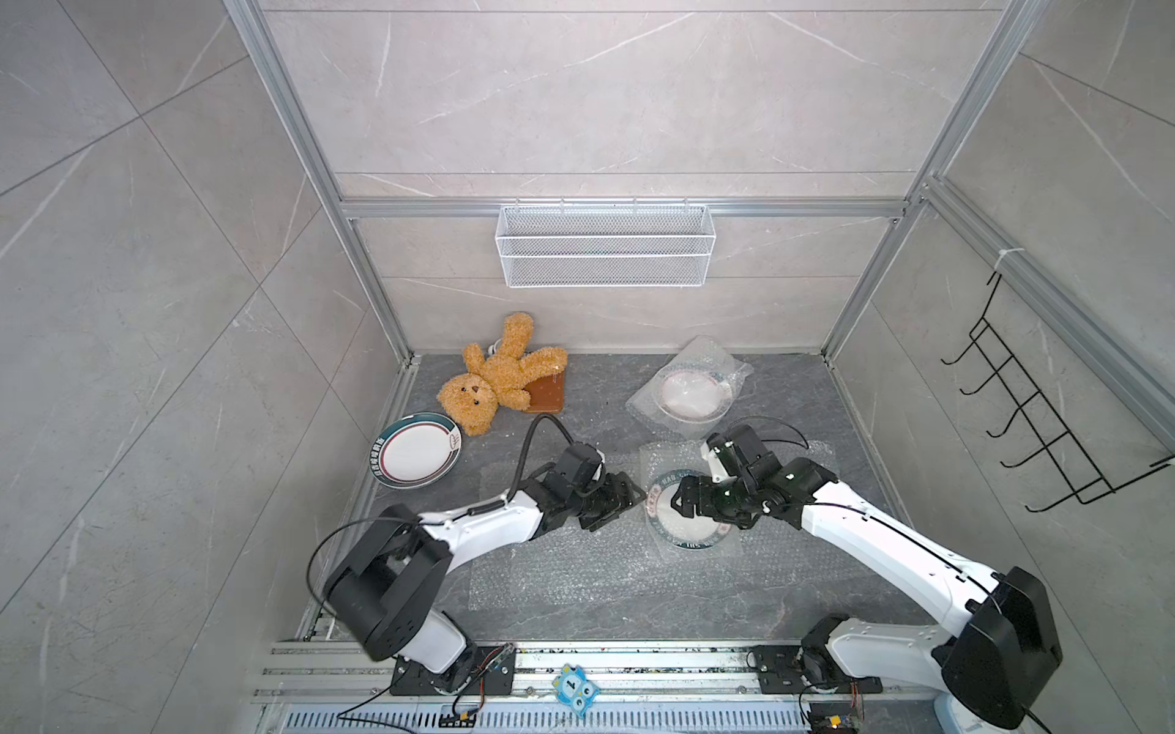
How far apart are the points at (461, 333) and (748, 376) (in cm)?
76.0
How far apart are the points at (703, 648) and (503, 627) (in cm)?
35.7
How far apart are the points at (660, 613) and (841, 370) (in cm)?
85.5
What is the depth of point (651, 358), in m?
1.221
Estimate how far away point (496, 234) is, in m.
0.862
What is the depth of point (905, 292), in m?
0.978
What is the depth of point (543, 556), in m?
0.872
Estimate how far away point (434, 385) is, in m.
1.154
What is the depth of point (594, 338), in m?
1.239
